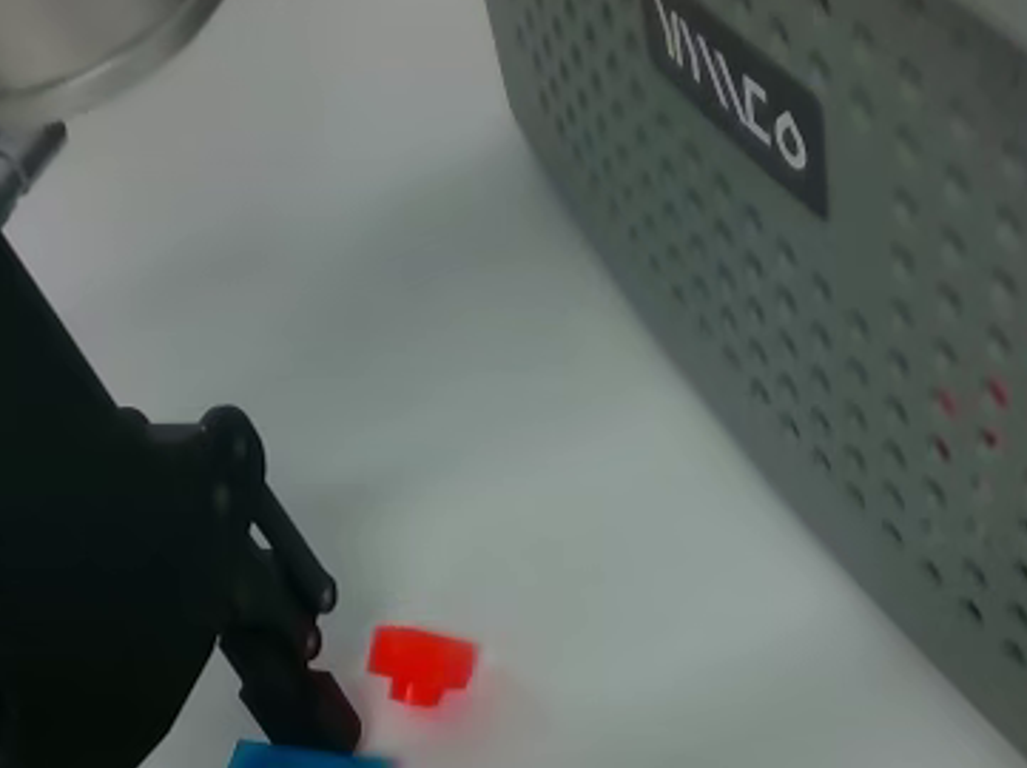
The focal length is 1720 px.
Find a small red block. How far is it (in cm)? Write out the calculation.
Pixel: (428, 667)
Opposite edges: (371, 654), (467, 680)
Size in the image = √((467 − 371)² + (680 − 654)²) = 99 px
True size ≈ 2.0 cm
Depth = focal length × true size ÷ size in the image = 1720 × 2.0 ÷ 99 = 34.7 cm
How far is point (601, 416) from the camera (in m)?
0.370
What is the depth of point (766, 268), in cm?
28.6
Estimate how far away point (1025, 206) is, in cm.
20.8
